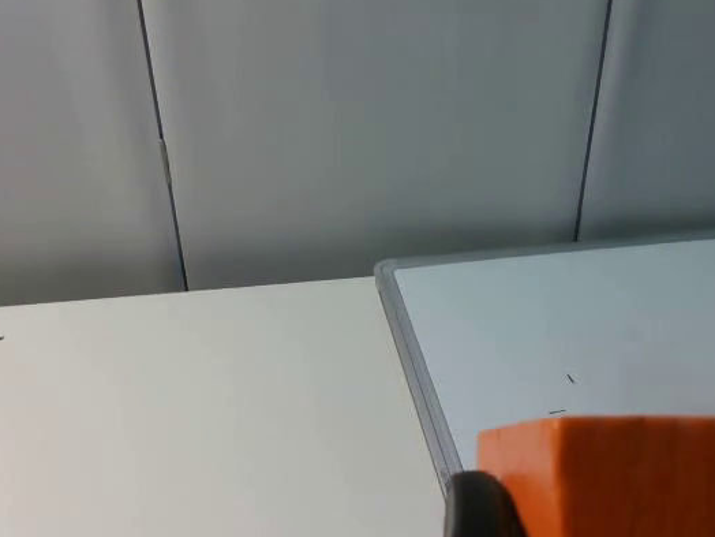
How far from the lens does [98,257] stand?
0.84 metres

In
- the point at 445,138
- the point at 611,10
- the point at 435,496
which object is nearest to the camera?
the point at 435,496

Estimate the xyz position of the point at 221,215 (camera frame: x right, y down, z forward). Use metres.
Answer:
(-0.134, -0.052, 0.829)

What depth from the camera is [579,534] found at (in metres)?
0.10

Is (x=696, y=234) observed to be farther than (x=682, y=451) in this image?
Yes

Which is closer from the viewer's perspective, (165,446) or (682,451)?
(682,451)

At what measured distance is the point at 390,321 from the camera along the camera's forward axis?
740 millimetres

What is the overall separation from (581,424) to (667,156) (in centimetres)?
78.8

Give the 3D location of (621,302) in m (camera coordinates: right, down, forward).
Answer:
(0.236, 0.031, 0.746)

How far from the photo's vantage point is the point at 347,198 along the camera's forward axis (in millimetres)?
828

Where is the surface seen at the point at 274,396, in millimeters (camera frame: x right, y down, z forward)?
(-66, 102, 664)

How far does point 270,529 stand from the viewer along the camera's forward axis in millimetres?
547

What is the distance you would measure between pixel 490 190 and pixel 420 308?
0.16 meters

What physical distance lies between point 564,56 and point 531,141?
3.32 inches

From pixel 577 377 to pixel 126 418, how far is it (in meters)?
0.35

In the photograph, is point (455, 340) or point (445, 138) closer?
point (455, 340)

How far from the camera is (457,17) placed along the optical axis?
73.7cm

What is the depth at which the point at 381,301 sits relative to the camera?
30.56 inches

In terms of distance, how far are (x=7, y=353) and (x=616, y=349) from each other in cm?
51.6

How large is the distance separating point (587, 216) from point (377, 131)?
0.24 metres

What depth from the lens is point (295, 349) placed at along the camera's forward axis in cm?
71.7

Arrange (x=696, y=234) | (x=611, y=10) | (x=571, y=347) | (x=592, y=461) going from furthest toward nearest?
(x=696, y=234)
(x=611, y=10)
(x=571, y=347)
(x=592, y=461)

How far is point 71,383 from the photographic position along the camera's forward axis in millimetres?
688
